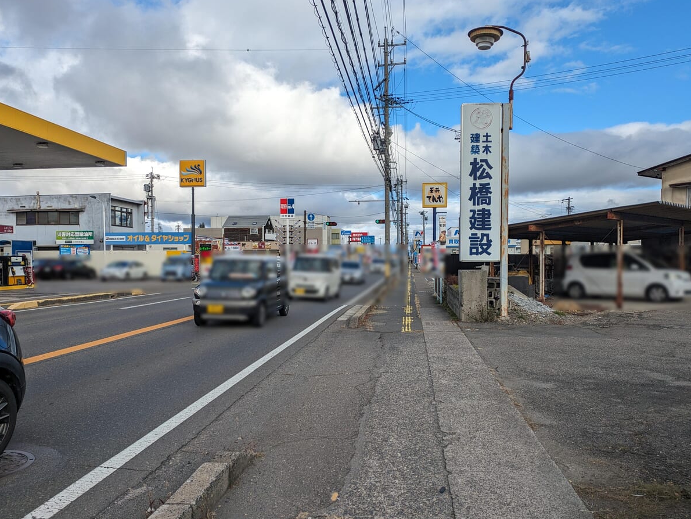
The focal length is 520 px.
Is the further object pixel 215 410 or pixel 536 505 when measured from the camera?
pixel 215 410

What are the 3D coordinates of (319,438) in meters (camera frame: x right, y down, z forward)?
(-0.27, 1.81, 5.20)

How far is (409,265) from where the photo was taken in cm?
551

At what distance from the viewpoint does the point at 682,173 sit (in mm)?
9830

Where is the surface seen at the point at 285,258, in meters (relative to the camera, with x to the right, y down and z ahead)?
(-0.41, 0.00, 3.55)

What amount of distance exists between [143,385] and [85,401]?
0.91 m

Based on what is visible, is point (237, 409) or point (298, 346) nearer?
point (237, 409)

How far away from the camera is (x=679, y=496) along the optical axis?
13.1ft

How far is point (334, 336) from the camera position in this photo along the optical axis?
11755mm

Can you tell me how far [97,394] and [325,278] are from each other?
4.68 meters

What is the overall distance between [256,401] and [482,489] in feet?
10.8

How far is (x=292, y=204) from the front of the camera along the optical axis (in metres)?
4.18

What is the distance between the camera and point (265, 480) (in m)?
4.27

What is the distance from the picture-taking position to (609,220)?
7.67ft

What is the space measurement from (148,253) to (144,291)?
278mm

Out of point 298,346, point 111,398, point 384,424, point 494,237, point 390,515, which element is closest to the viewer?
point 390,515

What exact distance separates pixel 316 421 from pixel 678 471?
3.49 m

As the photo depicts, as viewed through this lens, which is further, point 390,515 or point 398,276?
point 398,276

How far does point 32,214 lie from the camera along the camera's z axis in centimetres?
768

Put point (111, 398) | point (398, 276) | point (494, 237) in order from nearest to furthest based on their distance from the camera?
point (398, 276) < point (111, 398) < point (494, 237)

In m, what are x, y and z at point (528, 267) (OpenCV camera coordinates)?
(1.90, 0.08, 5.32)

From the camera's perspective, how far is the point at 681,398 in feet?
22.2

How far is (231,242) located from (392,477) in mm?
2364
